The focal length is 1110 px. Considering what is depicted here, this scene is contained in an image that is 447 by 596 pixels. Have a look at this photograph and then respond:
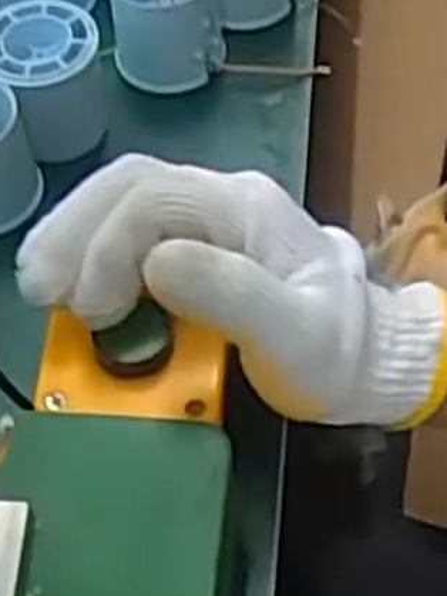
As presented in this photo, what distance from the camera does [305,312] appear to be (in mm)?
377

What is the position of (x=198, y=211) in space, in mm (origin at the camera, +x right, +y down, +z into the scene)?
(-8, -29, 384)

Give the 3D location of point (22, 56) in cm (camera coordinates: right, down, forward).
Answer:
(-9.2, -10.9, 52.3)

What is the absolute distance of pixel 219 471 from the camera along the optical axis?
0.366 m

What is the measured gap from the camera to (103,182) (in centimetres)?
40.8

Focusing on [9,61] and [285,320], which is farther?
[9,61]

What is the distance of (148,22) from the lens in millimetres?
550

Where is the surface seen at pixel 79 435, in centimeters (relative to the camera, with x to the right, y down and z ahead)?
(-5.0, 4.7, 37.8)

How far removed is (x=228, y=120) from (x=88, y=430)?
0.777 feet

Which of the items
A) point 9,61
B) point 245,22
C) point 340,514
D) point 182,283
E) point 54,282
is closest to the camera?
point 182,283

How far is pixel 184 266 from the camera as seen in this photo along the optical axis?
357mm

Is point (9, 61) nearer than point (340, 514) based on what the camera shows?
Yes

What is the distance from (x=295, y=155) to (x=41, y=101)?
0.123 m

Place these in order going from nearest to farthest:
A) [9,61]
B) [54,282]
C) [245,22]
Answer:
1. [54,282]
2. [9,61]
3. [245,22]

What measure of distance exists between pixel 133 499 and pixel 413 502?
563 mm

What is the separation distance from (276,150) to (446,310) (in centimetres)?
14.9

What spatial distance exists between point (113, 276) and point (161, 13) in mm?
202

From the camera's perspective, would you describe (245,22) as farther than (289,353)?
Yes

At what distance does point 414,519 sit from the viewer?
2.949 ft

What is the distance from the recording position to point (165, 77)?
573 millimetres

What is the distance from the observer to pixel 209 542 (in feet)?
1.166

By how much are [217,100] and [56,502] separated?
0.903 feet

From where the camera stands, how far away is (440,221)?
2.929 ft
